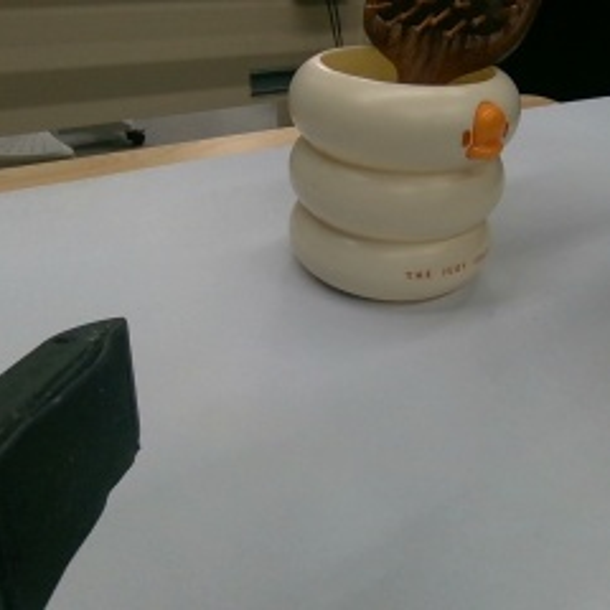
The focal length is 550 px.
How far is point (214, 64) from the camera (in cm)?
138.9
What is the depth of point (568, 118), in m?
0.528
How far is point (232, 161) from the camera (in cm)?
40.2
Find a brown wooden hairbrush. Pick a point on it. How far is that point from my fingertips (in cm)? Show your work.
Where the fingertips would meet: at (380, 341), depth ~ 11.4 cm
Brown wooden hairbrush: at (443, 39), depth ~ 23.8 cm
Ahead = object depth - fingertip depth = 23.8 - 11.4 = 12.4 cm
Right of the fingertips ~ 3.8 cm
Down from the fingertips ~ -12.3 cm
Total distance = sqrt(ahead**2 + right**2 + down**2) = sqrt(12.4**2 + 3.8**2 + (-12.3)**2) = 17.9 cm
